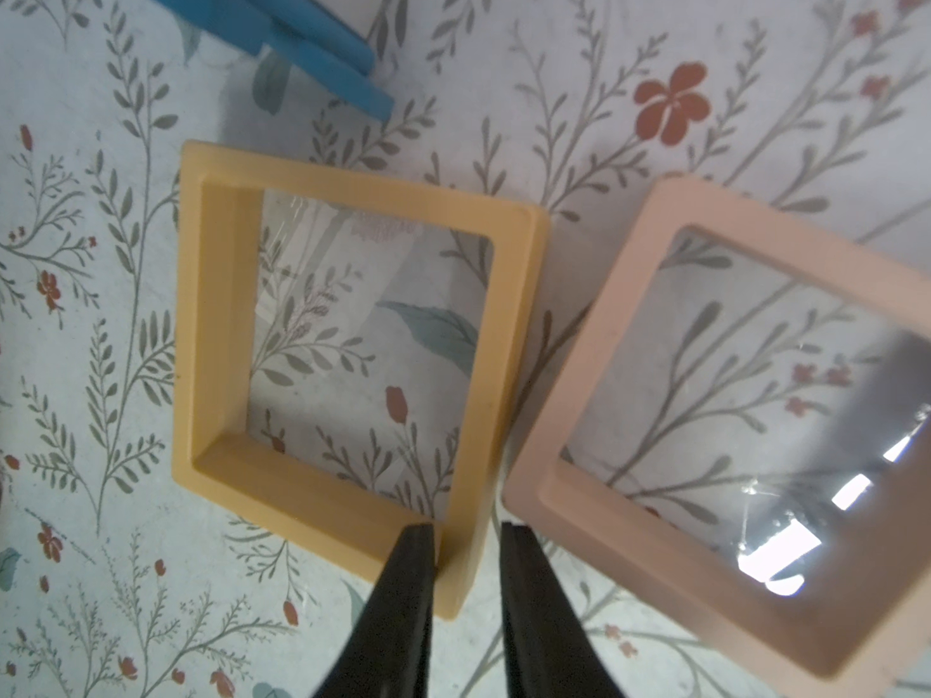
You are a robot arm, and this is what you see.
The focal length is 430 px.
What left-right and up-down translation of the end effector aligns it with the pink box at pixel column 605, row 345, leaving depth alone (millimeters)? A rough figure will do. Answer in a sentence.
Answer:
Move the gripper 25 millimeters right and 48 millimeters up.
